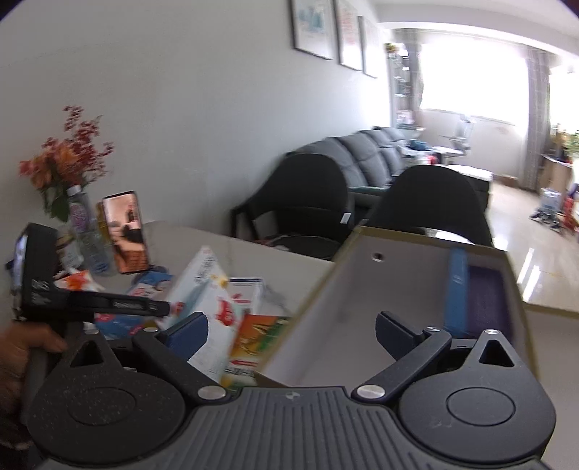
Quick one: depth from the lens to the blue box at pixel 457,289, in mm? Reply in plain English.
The z-distance from the camera to the blue box at pixel 457,289 is 269 millimeters.
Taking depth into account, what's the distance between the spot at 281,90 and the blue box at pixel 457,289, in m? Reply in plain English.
The spot at 281,90 and the blue box at pixel 457,289 are 1.393 meters apart.
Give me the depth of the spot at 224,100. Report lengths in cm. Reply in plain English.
From the lens, the spot at 224,100 is about 98.9 centimeters away.
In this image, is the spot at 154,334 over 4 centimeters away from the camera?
yes
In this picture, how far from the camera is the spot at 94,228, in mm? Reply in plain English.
From where the picture was taken, the spot at 94,228 is about 534 millimeters away.
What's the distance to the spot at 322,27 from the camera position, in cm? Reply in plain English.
The distance between the lens and the spot at 322,27 is 141.0 centimeters.
